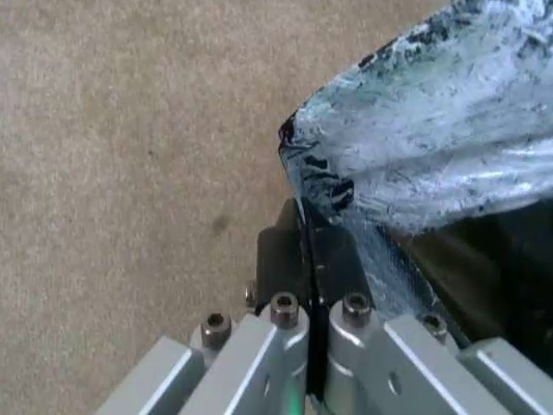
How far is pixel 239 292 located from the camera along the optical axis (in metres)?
0.318

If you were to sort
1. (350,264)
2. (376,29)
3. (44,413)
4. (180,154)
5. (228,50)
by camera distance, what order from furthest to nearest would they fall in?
(376,29) > (228,50) > (180,154) > (44,413) > (350,264)

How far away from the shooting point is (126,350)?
27.5cm

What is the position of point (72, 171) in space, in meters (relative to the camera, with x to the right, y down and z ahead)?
(-0.196, -0.026, 0.315)

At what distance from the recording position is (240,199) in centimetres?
35.2

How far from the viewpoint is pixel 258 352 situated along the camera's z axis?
0.248 ft

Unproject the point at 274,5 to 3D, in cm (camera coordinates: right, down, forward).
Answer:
(-0.3, -20.7, 46.4)

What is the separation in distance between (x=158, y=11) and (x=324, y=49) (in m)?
0.217

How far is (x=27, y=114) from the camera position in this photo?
322 mm

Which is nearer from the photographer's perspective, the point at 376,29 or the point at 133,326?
the point at 133,326

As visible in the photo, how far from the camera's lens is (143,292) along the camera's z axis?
11.60 inches

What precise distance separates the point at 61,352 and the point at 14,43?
253mm

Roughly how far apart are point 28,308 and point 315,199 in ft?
0.862

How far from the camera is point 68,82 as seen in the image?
34.6 centimetres

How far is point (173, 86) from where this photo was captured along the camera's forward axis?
14.91 inches

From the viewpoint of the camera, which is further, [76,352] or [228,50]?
[228,50]

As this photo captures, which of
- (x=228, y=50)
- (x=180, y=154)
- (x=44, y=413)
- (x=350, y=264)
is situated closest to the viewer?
(x=350, y=264)

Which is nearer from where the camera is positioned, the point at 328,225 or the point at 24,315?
the point at 328,225

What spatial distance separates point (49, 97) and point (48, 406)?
0.735 feet

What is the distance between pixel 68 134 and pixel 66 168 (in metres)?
0.030

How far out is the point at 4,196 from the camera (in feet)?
0.957

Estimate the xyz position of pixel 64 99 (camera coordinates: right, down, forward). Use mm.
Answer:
(-217, -83, 338)

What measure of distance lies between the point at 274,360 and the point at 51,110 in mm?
351
